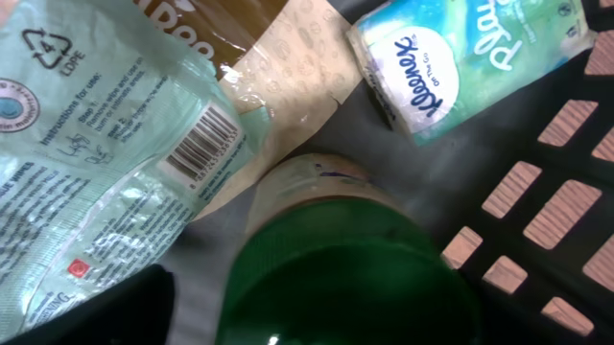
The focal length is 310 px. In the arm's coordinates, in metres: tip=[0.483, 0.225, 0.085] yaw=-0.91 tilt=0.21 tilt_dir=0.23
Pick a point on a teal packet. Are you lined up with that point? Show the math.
Teal packet: at (129, 140)
Where the gripper would land: (304, 283)
Offset right in the image: about -0.052 m
Offset up in the image: about 0.043 m
Image right, in the arm's axes = (cos(yaw), sin(yaw)) = (cos(-0.91), sin(-0.91)) = (0.614, -0.790)
Image up, in the arm's axes = (-sin(yaw), cos(yaw)) = (0.790, 0.614)
Move = offset right * image right + offset up * image up = -0.052 * (0.614, -0.790) + 0.043 * (0.790, 0.614) = (0.002, 0.067) m
Target = tip + move = (0.483, 0.225) + (0.002, 0.067) = (0.485, 0.292) m
Length of the move = sqrt(0.002^2 + 0.067^2) = 0.067 m
Lined up (within 0.02 m)? 0.067 >= 0.02, so no
